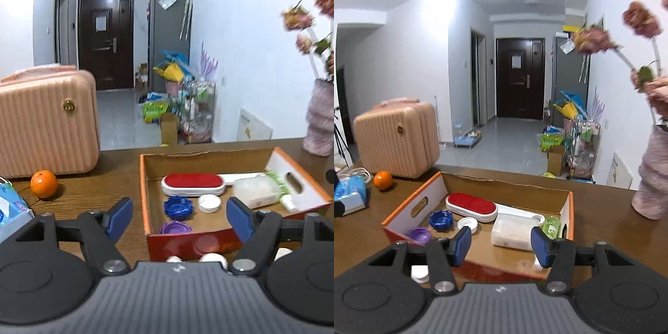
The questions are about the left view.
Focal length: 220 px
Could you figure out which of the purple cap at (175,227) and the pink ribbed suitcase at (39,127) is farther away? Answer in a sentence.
Between the purple cap at (175,227) and the pink ribbed suitcase at (39,127), the greater distance from the camera belongs to the pink ribbed suitcase.
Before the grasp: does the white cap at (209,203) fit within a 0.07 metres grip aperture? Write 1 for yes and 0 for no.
1
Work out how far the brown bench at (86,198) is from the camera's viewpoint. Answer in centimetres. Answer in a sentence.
Measured from the camera, the brown bench at (86,198) is 43.3 centimetres away.
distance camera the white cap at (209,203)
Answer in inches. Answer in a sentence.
Along the camera's viewing axis, the white cap at (209,203) is 16.2 inches out.
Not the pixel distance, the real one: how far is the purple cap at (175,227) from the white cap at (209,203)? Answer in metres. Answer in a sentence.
The real-world distance between the purple cap at (175,227) and the white cap at (209,203) is approximately 0.093 metres.
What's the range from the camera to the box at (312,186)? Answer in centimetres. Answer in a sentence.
The z-distance from the camera to the box at (312,186) is 38.2 centimetres.
